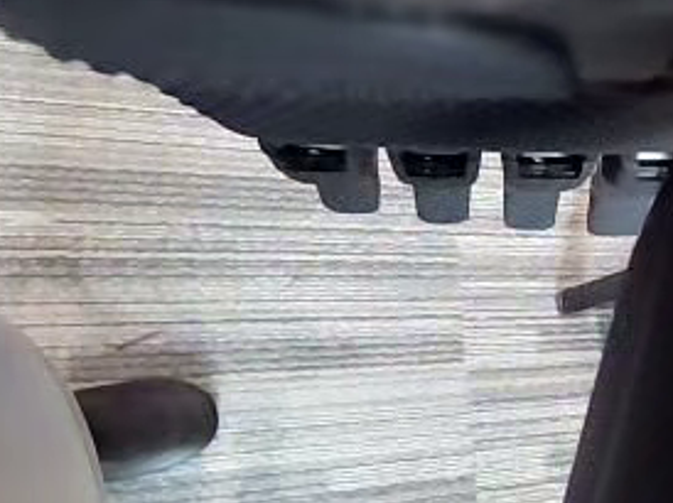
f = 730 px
Which is the closer of the two, the spot at pixel column 264, row 87 or the spot at pixel column 283, row 332? Use a full sentence.
=> The spot at pixel column 264, row 87 and the spot at pixel column 283, row 332 differ in depth, and the closer of them is the spot at pixel column 264, row 87.
Between the spot at pixel column 561, row 278 and the spot at pixel column 57, row 168, how far is it? I need it in cm. Use a full sentence.
=> The spot at pixel column 57, row 168 and the spot at pixel column 561, row 278 sit about 40.9 centimetres from each other.
Camera-to-spot at pixel column 453, row 354 range? I need it in cm. Use a full sentence.
=> Measured from the camera, the spot at pixel column 453, row 354 is 62.0 centimetres away.
Need depth of the spot at pixel column 544, row 104 from the camera. I need it in cm. Use a full sentence.
=> From the look of it, the spot at pixel column 544, row 104 is 5.9 centimetres from the camera.
How far does the camera sit from the spot at pixel column 57, row 168? I need it in cm. Use a full sentence.
=> The photo places the spot at pixel column 57, row 168 at a depth of 57.5 centimetres.
